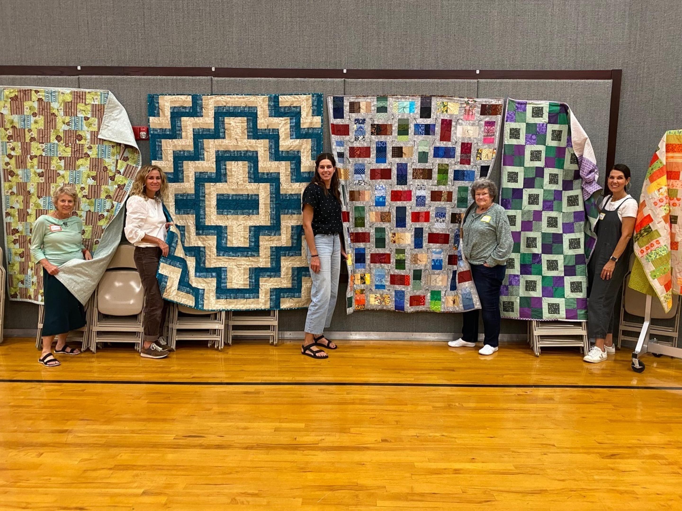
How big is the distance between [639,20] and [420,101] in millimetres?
1685

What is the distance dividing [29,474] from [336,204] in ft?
7.57

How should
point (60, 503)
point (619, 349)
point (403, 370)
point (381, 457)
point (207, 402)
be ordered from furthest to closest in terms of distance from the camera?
1. point (619, 349)
2. point (403, 370)
3. point (207, 402)
4. point (381, 457)
5. point (60, 503)

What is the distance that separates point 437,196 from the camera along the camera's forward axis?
3627mm

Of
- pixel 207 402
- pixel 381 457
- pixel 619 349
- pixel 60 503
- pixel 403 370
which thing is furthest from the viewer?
pixel 619 349

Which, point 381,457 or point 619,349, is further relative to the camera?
point 619,349

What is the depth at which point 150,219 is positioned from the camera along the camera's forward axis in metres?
3.35

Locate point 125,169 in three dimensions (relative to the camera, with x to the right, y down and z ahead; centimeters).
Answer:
(-160, -64, 360)

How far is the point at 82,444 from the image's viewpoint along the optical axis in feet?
6.98

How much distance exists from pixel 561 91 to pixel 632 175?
2.73ft

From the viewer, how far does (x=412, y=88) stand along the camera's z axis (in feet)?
11.8

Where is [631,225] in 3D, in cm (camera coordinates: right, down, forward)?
(197, -21, 328)

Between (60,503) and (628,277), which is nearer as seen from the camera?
(60,503)

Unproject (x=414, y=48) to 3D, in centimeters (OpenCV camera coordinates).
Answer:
(55, -154, 359)

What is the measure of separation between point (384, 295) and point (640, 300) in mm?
1851

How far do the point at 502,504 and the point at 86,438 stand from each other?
1.79 m

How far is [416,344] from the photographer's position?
3.71 meters

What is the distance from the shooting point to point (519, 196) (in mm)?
3590

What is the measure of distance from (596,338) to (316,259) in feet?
6.82

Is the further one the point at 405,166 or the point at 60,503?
the point at 405,166

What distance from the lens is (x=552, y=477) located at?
6.27 ft

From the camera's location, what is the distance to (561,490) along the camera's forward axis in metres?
1.82

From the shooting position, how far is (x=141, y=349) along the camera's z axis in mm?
3422
